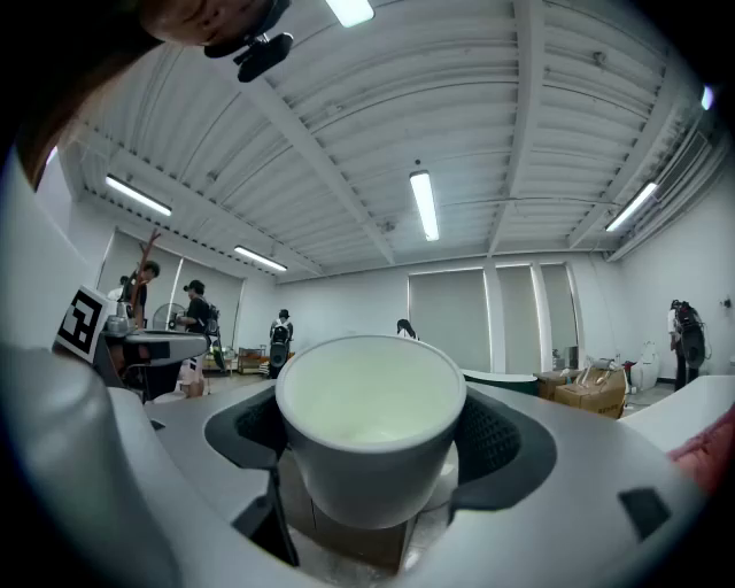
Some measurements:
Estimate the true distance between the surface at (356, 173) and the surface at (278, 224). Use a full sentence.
The vector from the surface at (356, 173) to the surface at (278, 224) has a length of 181 centimetres.
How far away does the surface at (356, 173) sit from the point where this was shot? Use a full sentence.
Along the camera's viewing axis, the surface at (356, 173) is 190 centimetres out.
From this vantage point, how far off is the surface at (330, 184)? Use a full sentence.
The camera sees the surface at (330, 184) at a depth of 180 centimetres.
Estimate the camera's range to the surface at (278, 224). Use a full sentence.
In this image, the depth of the surface at (278, 224) is roughly 286 centimetres.
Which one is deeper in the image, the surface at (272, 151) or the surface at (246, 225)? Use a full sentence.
Of the pair the surface at (246, 225) and the surface at (272, 151), the one farther out is the surface at (246, 225).
